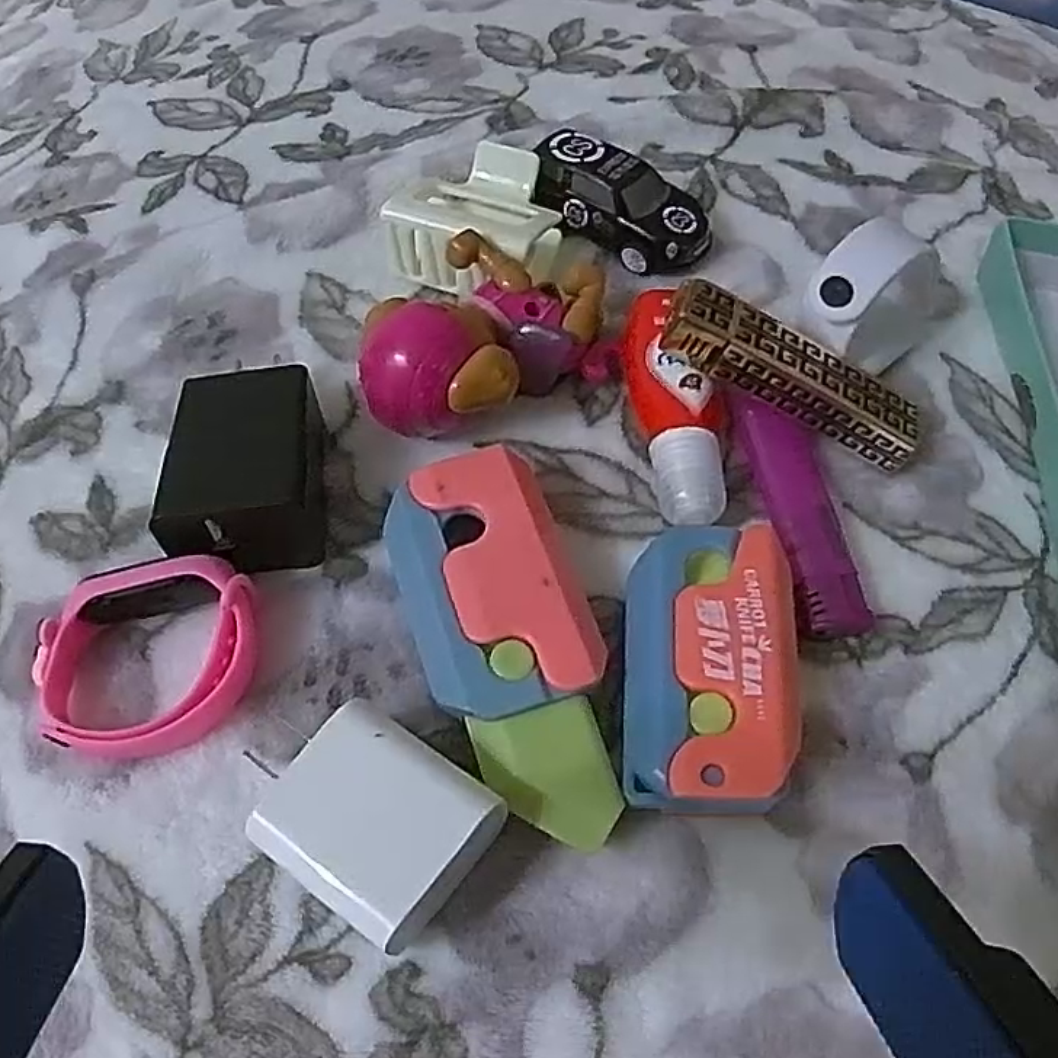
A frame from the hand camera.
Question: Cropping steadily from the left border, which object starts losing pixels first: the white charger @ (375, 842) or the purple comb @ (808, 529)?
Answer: the white charger

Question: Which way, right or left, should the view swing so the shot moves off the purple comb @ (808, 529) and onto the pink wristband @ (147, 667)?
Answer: left

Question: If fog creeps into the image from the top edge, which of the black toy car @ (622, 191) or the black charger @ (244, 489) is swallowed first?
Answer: the black toy car

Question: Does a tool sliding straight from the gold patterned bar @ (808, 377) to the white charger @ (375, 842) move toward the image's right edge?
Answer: no

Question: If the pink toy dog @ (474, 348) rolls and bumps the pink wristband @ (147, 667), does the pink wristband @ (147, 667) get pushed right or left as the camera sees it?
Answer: left

